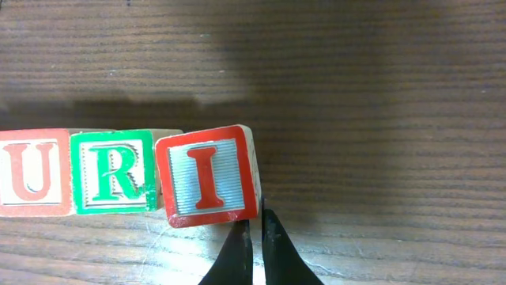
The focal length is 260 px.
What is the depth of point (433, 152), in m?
0.105
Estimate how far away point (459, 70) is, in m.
0.103
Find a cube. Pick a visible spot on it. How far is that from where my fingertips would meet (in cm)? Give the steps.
Where the fingertips would meet: pixel (250, 235), depth ≈ 9.5 cm
Cube: pixel (206, 158), depth ≈ 8.2 cm
Ahead = object depth - fingertip depth = 8.2 - 9.5 = -1.3 cm
Right of the fingertips ≈ -1.4 cm
Down from the fingertips ≈ -2.9 cm
Distance = sqrt(ahead^2 + right^2 + down^2) = sqrt((-1.3)^2 + (-1.4)^2 + (-2.9)^2) = 3.5 cm
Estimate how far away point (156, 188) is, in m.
0.084
